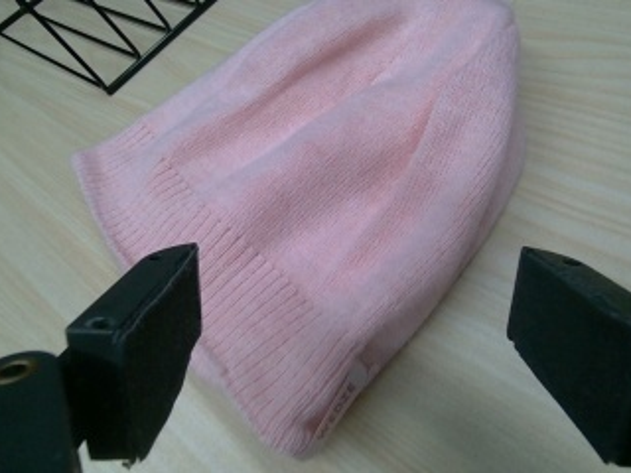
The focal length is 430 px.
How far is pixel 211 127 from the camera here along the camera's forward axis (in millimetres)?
203

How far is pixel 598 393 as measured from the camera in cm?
7.2

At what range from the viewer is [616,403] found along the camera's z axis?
68mm

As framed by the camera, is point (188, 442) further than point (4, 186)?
No

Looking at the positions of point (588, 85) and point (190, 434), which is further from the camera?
point (588, 85)

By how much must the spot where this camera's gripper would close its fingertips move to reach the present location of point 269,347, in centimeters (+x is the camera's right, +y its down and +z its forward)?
(-2.5, 3.4, 4.2)

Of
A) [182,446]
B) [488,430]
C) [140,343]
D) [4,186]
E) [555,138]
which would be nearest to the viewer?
[140,343]

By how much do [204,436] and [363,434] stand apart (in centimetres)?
6.2

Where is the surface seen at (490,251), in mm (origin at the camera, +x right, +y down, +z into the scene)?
(71, 6, 175)

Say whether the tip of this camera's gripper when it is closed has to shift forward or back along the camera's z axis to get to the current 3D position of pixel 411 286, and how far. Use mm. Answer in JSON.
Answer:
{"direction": "forward", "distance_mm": 39}

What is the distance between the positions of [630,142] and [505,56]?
0.223 feet

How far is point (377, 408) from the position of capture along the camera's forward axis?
0.155 m

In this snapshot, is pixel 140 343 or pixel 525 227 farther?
pixel 525 227

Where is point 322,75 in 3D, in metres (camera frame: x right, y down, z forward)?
(0.003, -0.078, 0.208)

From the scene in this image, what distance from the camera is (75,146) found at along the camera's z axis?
272 millimetres

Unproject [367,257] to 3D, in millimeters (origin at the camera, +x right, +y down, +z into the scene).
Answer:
(20, 8, 164)

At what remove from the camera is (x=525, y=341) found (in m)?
0.091

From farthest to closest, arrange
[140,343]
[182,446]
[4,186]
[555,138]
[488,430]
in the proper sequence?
[4,186], [555,138], [182,446], [488,430], [140,343]

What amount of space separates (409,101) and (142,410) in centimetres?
15.5

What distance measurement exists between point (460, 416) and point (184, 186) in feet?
0.479

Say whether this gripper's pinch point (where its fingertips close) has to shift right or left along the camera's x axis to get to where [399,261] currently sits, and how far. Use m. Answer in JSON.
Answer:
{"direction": "right", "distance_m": 0.022}

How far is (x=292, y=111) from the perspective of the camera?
0.206 m

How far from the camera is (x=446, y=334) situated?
162mm

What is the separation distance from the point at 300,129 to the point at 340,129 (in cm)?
2.0

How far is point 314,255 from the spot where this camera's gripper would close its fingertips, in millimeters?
62

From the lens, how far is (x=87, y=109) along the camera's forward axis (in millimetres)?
290

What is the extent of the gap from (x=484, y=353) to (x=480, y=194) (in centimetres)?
5.9
